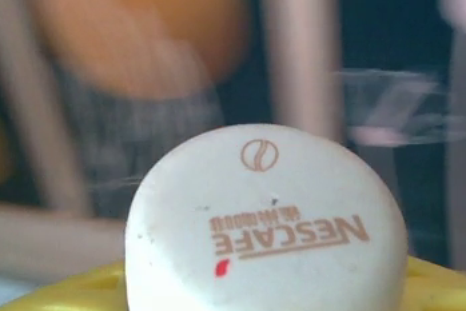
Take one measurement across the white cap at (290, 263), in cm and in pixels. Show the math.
True size ≈ 3.4 cm
Edges: (126, 263), (405, 263)
Size in the image = 405 - 126 = 279 px
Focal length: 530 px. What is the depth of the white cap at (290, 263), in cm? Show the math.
Distance from the camera = focal length * true size / size in the image = 530 * 3.4 / 279 = 6.5 cm
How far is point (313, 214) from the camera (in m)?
0.067
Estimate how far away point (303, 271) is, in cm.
6.0
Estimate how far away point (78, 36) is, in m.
0.593
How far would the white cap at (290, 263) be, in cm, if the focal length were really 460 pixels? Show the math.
Distance from the camera = focal length * true size / size in the image = 460 * 3.4 / 279 = 5.6 cm
